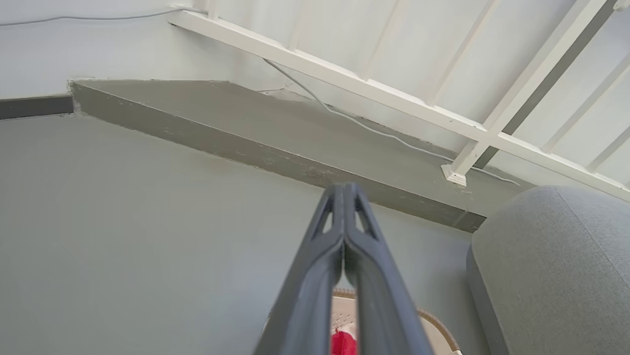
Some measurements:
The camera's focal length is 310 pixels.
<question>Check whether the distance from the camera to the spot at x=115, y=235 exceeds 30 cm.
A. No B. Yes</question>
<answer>B</answer>
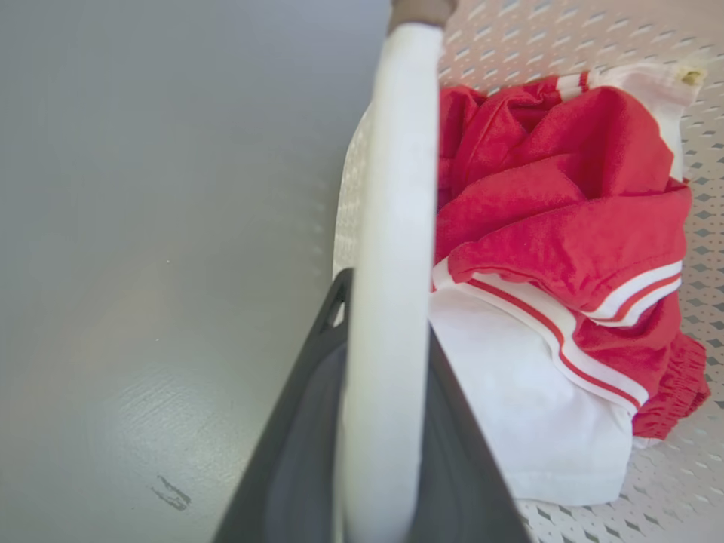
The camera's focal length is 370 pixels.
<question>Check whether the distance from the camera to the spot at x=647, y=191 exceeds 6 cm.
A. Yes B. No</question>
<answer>A</answer>
